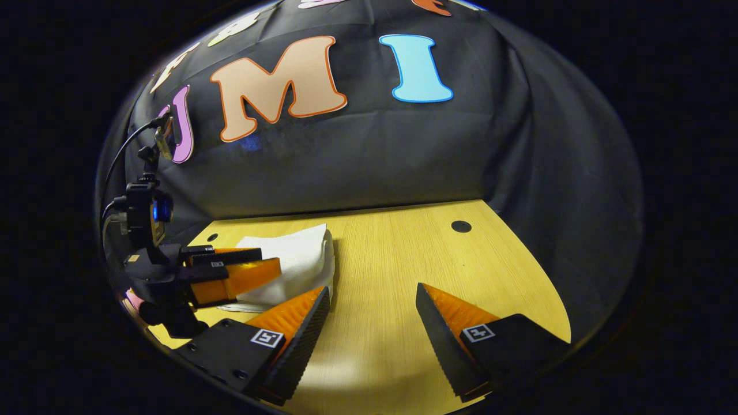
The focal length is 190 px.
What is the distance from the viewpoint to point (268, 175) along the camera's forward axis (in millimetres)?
491

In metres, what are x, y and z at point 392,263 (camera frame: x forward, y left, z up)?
(0.389, -0.051, -0.126)

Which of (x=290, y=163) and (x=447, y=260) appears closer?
(x=447, y=260)

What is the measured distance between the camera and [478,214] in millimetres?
493

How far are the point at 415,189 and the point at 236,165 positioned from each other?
0.564m

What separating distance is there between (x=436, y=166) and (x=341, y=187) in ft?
0.914

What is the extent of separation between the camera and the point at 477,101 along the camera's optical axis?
33.8 centimetres

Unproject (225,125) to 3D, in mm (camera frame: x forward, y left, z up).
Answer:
(353, 418, 285)

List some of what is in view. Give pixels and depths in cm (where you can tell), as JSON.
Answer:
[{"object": "table", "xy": [403, 271], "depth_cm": 36.3}, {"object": "trousers", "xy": [294, 259]}]

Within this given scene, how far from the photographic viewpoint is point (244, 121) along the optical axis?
0.364 metres

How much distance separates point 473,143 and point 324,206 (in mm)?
494

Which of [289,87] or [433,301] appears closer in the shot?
[433,301]

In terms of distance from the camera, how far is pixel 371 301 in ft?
0.999

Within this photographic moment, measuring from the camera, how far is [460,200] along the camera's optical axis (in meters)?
0.561

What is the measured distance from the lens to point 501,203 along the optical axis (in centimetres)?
49.6

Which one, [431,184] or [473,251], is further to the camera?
[431,184]

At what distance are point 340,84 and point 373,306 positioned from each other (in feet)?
1.834

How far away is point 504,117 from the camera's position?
0.343 meters
